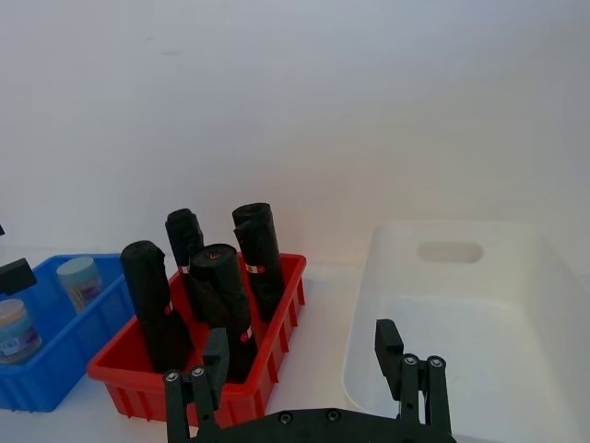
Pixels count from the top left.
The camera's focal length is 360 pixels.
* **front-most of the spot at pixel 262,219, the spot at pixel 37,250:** The spot at pixel 262,219.
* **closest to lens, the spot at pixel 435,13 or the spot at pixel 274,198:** The spot at pixel 435,13.
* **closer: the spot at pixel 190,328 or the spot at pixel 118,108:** The spot at pixel 190,328.
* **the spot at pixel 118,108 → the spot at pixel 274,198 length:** 29.8 centimetres.
